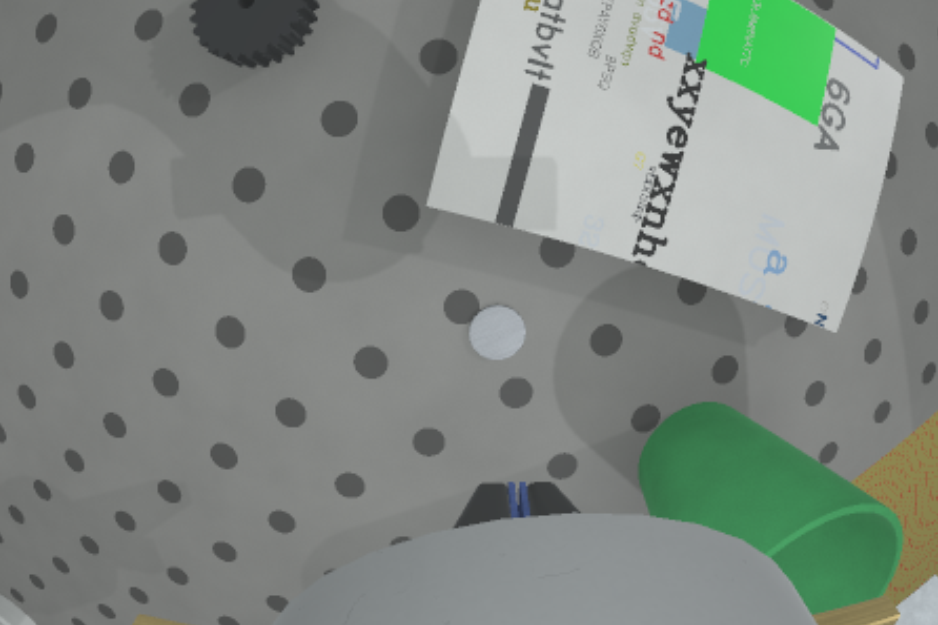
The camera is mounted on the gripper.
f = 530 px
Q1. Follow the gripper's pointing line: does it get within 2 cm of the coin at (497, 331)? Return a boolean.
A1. true

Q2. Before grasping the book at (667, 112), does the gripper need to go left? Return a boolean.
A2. false

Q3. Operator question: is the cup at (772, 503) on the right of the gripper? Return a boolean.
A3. true

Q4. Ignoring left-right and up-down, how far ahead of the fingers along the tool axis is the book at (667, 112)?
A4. about 8.0 cm

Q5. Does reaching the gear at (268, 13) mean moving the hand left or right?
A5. left

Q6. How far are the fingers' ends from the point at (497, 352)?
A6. about 9.5 cm

